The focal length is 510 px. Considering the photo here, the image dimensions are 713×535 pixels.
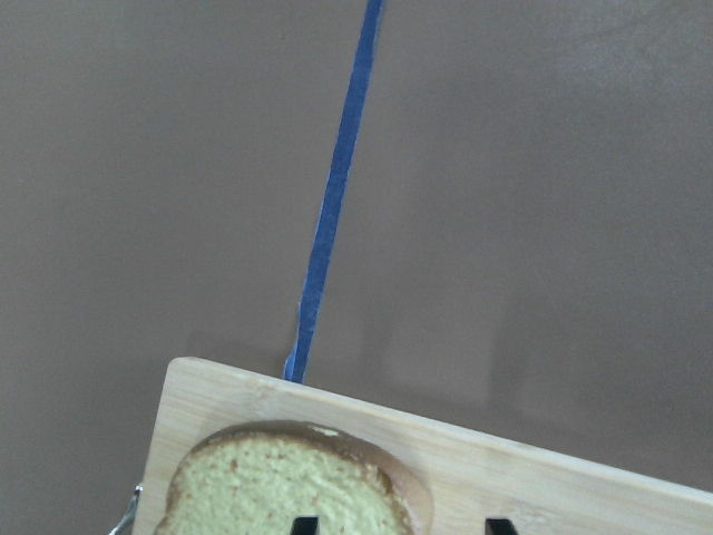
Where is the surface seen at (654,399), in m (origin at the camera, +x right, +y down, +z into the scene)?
(0.110, 0.049, 0.190)

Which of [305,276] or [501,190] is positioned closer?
[501,190]

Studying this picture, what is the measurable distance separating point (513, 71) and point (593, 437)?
0.497 ft

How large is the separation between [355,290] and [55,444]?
18.3cm

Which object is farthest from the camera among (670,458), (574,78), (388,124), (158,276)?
(158,276)

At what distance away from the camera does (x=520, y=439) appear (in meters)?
0.202

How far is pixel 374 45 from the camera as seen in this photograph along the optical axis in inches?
9.49

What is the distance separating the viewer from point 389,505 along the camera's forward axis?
0.586 ft

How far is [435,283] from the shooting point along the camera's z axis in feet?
0.721

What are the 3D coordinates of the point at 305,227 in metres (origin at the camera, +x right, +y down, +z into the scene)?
(-0.024, -0.018, 0.241)

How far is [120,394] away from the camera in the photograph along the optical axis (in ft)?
0.856

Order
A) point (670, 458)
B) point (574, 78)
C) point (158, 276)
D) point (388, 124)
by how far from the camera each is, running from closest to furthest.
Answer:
point (670, 458)
point (574, 78)
point (388, 124)
point (158, 276)

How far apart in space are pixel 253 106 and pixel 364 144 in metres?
0.064

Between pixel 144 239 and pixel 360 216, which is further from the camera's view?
pixel 144 239

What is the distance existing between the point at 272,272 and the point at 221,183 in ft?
0.179

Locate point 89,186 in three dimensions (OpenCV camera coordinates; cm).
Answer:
(-14.8, -4.4, 28.3)

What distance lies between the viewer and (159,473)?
23.0 centimetres

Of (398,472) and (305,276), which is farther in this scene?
(305,276)

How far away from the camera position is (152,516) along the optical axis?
229mm

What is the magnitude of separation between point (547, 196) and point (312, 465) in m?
0.140

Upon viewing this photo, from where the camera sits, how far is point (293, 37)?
0.837 feet

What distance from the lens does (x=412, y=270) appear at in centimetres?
22.3

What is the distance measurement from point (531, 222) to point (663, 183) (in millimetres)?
50
